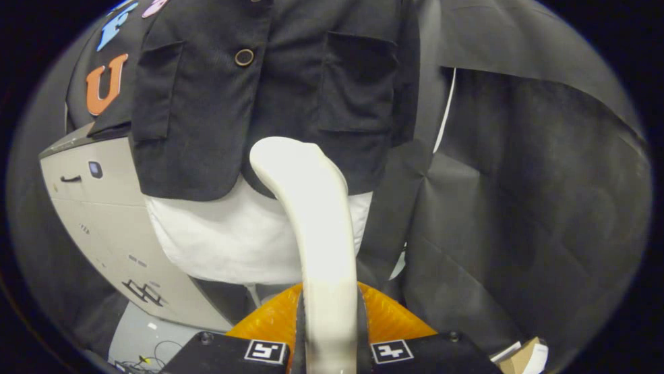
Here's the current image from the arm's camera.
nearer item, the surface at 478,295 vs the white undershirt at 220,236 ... The white undershirt at 220,236.
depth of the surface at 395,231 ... 972 millimeters.
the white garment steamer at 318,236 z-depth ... 118 millimeters.
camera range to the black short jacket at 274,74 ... 209 millimeters.
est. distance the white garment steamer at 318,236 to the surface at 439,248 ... 839 millimeters.
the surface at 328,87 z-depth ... 221 millimeters.
